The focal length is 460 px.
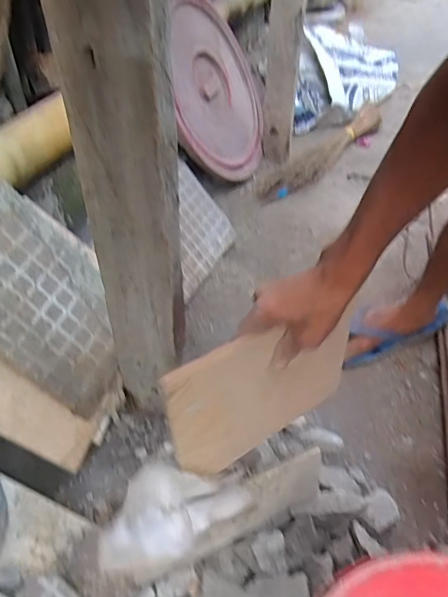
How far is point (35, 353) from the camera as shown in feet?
1.924

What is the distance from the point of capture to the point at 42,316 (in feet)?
1.990

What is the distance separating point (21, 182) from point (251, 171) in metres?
0.658

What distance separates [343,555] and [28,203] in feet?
2.062

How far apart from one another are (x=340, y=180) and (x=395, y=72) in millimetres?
628

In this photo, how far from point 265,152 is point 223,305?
22.81 inches

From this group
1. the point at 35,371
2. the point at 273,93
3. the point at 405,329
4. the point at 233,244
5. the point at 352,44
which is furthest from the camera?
the point at 352,44

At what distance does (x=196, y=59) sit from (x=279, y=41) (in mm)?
197

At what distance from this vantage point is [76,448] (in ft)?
1.959

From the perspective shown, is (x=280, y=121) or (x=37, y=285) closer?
(x=37, y=285)

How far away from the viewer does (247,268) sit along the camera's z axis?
0.967 meters

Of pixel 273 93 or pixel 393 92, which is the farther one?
pixel 393 92

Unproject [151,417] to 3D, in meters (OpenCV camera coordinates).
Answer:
(-0.112, 0.186, 0.717)

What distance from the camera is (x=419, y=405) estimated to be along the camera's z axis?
0.756 metres

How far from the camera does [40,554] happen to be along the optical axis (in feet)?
1.713

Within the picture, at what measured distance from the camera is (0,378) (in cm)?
56.1

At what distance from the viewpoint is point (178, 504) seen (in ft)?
1.647

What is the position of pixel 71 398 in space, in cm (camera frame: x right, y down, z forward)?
(-20.3, 13.4, 61.5)

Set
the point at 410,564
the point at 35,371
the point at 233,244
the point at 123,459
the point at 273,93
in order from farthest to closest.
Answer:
the point at 273,93
the point at 233,244
the point at 123,459
the point at 35,371
the point at 410,564

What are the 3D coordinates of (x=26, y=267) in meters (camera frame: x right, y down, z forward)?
(-0.261, -0.041, 0.609)

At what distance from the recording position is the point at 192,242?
36.89 inches

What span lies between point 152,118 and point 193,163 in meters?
0.662

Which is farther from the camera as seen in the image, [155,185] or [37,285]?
[37,285]
